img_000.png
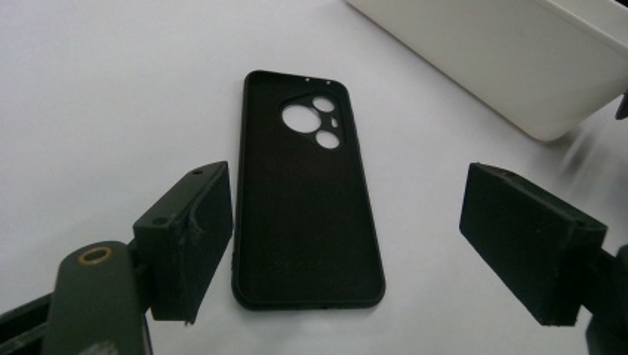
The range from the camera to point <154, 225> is 6.5 centimeters.
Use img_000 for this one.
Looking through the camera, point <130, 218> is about 16.3 centimeters away.
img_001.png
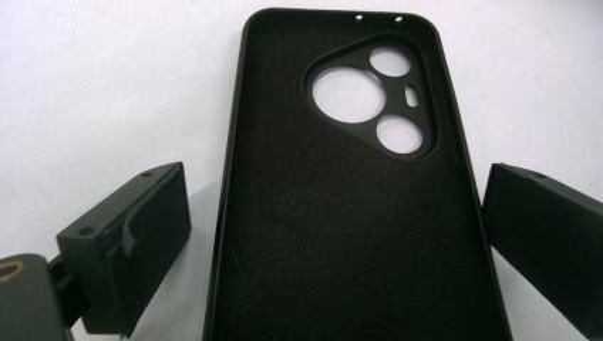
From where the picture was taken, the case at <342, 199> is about 10.1 centimeters away.
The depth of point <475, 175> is 10.9 centimeters.
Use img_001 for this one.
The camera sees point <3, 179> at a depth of 10.1 centimeters.
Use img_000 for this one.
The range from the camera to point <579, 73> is 24.0 centimeters.
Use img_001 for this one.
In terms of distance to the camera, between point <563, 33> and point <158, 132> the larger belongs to point <563, 33>.
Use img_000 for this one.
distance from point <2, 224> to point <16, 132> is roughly 5.7 centimeters
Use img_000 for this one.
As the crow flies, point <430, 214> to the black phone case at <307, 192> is 8.4 centimeters.
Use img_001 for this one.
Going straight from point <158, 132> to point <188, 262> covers 4.9 centimeters.
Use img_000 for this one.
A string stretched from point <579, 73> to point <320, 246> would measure 23.6 centimeters.
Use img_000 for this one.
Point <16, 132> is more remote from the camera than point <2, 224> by 2.7 centimeters.
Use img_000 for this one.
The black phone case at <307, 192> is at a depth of 19.6 centimeters.
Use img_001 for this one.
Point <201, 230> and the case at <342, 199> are 4.6 centimeters apart.
